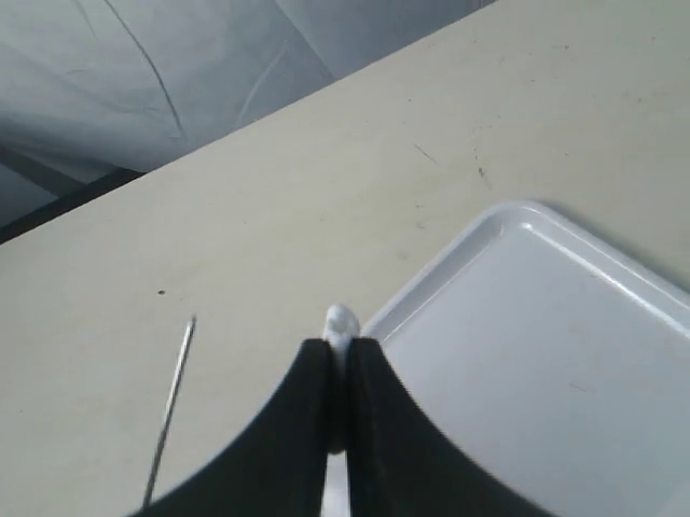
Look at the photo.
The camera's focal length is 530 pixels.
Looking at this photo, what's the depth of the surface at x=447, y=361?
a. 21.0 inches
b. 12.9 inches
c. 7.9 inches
b.

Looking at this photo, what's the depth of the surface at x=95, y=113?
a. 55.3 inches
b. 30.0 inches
b.

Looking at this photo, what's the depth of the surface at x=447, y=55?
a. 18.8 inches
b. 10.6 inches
a.

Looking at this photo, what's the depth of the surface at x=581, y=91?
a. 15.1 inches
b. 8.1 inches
a.

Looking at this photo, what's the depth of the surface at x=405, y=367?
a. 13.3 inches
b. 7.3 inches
a.

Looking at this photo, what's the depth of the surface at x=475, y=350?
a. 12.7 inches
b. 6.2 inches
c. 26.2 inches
a.

